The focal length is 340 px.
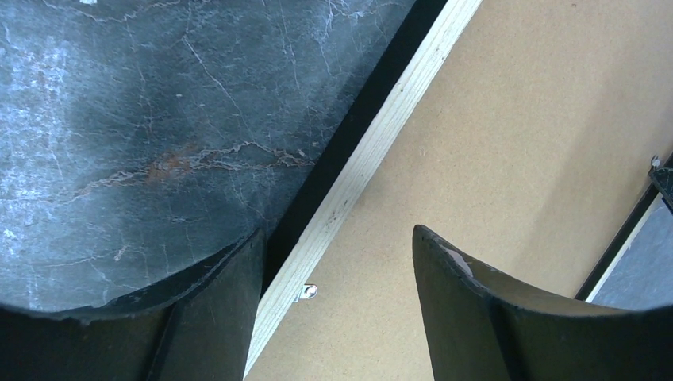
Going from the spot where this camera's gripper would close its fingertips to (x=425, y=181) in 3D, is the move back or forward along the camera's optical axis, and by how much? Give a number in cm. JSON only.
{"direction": "forward", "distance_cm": 2.9}

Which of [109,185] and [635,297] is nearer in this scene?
[109,185]

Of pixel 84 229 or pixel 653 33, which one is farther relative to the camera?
pixel 653 33

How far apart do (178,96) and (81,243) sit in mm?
62

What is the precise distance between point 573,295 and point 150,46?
0.39 m

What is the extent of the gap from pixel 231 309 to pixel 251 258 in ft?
0.08

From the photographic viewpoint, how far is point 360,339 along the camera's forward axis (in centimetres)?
19.8

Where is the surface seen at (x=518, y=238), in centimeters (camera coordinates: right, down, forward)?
(12.5, 3.3, 24.2)

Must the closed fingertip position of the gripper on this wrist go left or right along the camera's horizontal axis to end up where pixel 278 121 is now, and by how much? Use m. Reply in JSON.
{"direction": "left", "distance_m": 0.023}

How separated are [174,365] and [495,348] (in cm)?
6.4

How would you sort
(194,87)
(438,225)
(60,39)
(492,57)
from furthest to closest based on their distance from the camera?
(438,225) → (492,57) → (194,87) → (60,39)

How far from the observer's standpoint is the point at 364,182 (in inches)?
6.06

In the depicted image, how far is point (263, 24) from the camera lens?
123mm

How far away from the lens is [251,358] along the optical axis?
156 millimetres

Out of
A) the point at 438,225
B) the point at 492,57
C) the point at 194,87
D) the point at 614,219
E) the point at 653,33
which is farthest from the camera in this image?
the point at 614,219

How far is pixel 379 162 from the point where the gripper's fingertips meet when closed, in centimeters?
3.7

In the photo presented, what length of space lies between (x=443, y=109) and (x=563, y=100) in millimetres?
97

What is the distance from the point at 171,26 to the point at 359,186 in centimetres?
9.2

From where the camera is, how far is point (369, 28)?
0.473 feet

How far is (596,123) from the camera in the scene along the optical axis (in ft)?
0.77

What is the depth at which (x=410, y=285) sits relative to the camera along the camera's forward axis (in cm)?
20.3

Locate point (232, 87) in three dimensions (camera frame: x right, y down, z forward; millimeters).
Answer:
(-40, -38, 126)

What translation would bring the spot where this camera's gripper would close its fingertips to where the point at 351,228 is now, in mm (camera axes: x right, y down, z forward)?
(7, -1, 17)

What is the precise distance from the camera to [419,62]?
14.4 cm

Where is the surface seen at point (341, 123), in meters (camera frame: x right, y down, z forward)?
(0.000, -0.030, 0.152)

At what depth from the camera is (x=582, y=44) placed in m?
0.20
